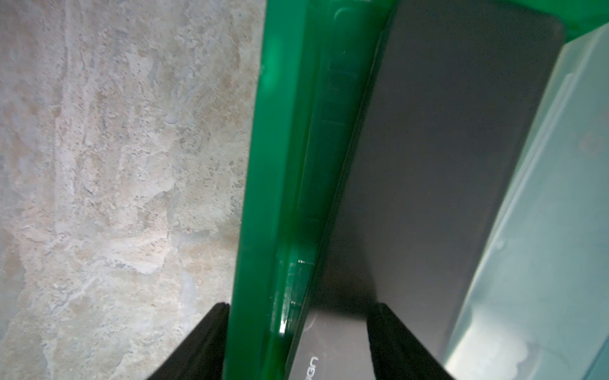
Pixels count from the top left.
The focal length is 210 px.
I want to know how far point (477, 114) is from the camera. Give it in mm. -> Approximately 94 mm
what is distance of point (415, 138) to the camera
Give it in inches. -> Approximately 3.7 in
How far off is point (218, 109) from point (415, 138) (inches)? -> Approximately 4.0 in
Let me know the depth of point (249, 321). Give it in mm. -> Approximately 73 mm
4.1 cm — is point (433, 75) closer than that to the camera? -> No
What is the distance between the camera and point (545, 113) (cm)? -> Approximately 10.8 cm
